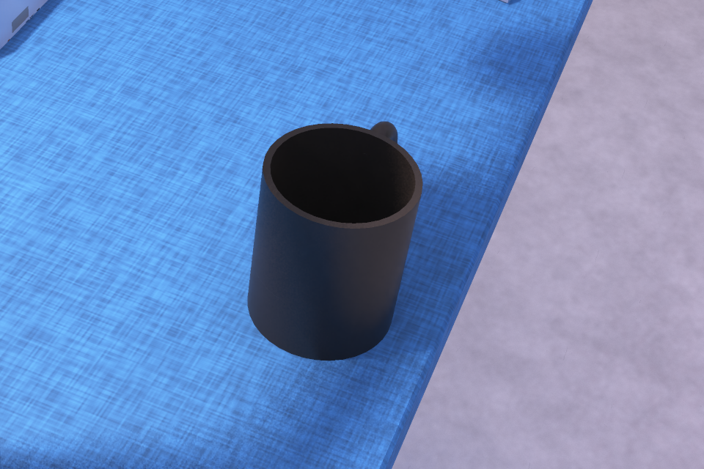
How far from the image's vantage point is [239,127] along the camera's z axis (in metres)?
0.639

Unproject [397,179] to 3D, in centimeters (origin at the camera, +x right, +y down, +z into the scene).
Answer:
(1.9, -2.3, 52.5)

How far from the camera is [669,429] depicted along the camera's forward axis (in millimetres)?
1348

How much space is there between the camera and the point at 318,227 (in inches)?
18.89

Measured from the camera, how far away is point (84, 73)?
654mm

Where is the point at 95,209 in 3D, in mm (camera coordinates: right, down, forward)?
(-119, -11, 579)

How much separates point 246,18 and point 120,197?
17.1 cm

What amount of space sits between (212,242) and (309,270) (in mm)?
92

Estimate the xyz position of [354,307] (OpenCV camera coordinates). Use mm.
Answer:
(1, 30, 511)

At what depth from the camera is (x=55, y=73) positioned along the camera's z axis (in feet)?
2.133

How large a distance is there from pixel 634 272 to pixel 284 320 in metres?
1.074

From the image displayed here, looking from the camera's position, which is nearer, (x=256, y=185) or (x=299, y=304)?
(x=299, y=304)

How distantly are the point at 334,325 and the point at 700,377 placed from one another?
990mm

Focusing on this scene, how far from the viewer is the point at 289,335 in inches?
20.64

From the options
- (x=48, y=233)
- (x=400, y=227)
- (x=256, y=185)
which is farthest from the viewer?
(x=256, y=185)

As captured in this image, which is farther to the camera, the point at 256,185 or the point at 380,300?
the point at 256,185

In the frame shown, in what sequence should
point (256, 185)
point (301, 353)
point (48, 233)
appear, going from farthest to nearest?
point (256, 185) > point (48, 233) > point (301, 353)

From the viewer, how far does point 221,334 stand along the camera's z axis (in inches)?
21.00

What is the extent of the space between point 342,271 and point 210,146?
15.7 centimetres

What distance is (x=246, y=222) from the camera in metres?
0.587

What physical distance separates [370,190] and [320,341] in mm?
70

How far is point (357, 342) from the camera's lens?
52.8cm

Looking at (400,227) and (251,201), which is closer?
(400,227)
